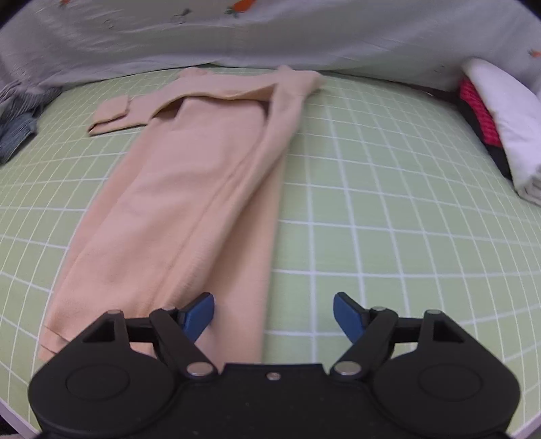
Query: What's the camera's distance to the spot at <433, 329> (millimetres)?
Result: 74 millimetres
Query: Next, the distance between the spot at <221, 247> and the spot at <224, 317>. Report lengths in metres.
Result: 0.045 metres
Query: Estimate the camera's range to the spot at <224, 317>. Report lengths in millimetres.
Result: 144 millimetres
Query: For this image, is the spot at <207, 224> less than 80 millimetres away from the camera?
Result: no
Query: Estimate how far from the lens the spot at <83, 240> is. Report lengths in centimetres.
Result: 17.5 centimetres
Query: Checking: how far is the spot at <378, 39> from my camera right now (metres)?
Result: 0.350 metres
